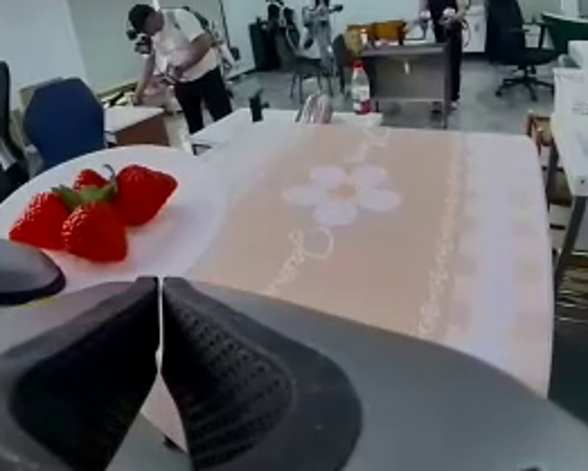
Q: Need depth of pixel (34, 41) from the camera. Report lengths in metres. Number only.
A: 2.68
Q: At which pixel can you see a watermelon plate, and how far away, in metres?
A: no watermelon plate in view
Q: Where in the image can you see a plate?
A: (176, 217)
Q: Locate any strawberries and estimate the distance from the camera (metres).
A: (95, 208), 0.14 metres
